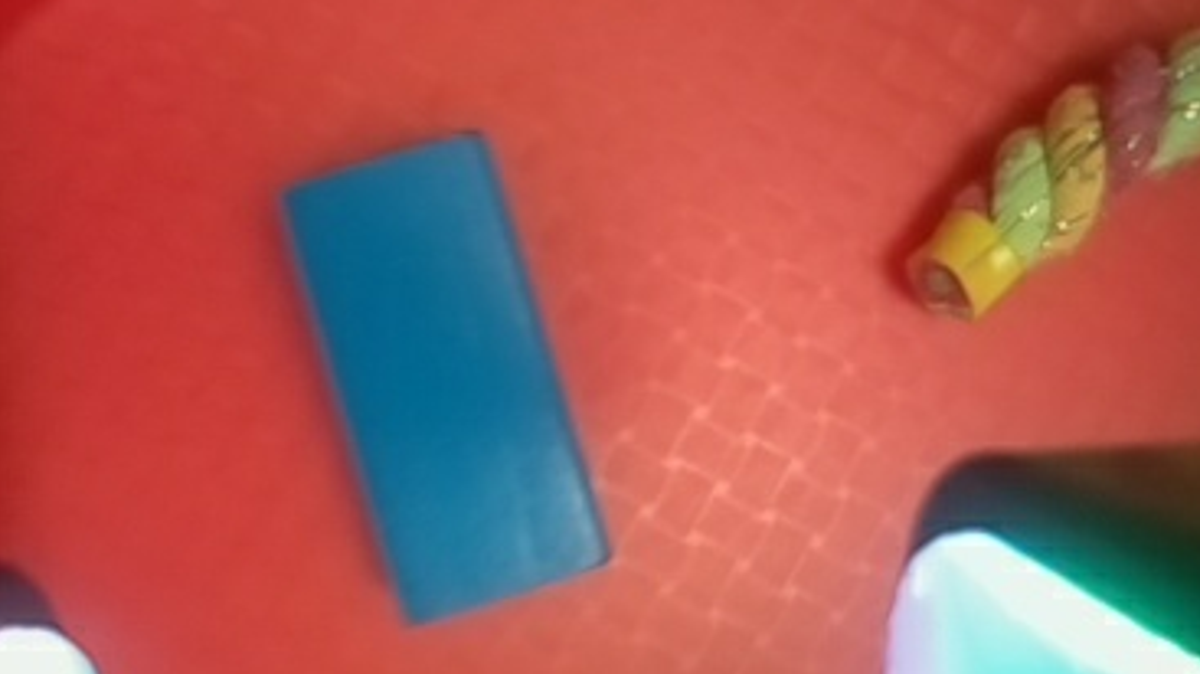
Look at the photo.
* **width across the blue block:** 28 millimeters
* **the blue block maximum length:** 59 millimeters
